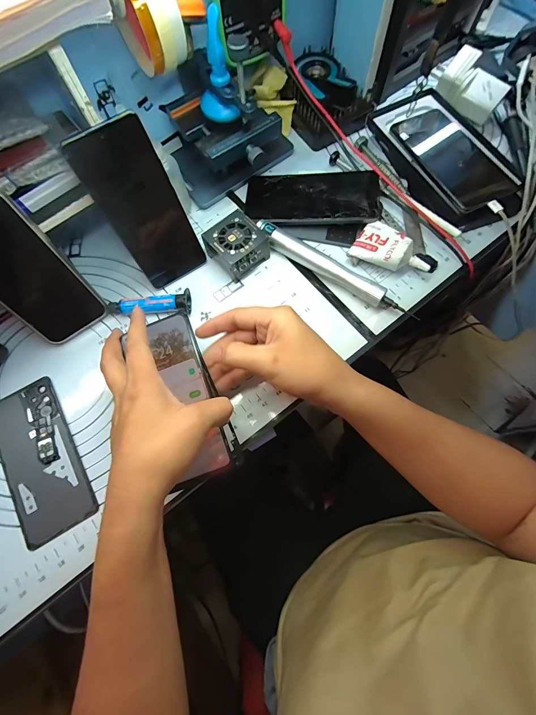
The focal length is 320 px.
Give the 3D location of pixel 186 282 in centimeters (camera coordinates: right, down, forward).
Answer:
(-10.0, -9.1, 38.4)

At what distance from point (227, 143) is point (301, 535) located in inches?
24.99

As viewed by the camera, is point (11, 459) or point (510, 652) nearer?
point (510, 652)

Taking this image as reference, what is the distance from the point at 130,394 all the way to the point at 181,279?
0.19m

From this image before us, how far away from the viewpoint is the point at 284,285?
14.91 inches

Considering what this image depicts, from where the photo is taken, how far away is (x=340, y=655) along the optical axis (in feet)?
0.86

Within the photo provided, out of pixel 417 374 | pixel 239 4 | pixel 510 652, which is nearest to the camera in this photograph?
pixel 510 652

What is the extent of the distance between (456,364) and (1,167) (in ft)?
4.02

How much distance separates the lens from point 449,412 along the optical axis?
3.522 feet

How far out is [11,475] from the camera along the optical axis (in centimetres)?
32.1

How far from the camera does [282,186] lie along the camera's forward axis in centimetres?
40.4

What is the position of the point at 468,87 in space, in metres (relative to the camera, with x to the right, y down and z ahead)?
(0.268, -0.361, 0.423)

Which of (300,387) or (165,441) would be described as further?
(300,387)

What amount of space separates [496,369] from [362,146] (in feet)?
3.27

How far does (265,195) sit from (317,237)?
0.09m

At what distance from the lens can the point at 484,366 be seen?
1.10 meters

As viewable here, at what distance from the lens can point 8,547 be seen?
0.971ft

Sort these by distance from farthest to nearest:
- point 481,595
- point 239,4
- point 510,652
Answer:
point 239,4
point 481,595
point 510,652

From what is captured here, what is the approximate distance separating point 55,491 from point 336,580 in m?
0.31

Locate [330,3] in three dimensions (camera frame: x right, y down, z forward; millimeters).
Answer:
(81, -458, 408)

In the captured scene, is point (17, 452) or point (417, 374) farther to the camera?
point (417, 374)

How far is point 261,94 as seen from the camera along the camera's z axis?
16.06 inches

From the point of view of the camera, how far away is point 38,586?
0.29 metres
